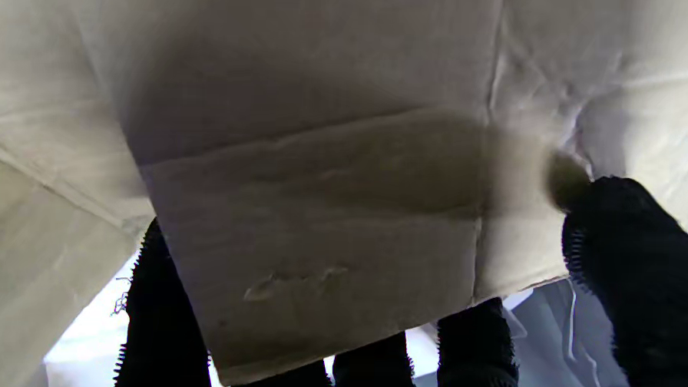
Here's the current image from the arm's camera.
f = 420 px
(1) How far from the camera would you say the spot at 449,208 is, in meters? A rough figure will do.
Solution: 0.09 m
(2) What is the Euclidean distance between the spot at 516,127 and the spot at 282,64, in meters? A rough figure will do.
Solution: 0.05 m
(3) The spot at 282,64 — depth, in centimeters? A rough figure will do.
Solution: 6 cm
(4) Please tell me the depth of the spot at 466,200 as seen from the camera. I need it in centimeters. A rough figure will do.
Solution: 9 cm
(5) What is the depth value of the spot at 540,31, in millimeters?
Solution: 68 mm
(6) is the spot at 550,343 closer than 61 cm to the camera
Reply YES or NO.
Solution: NO
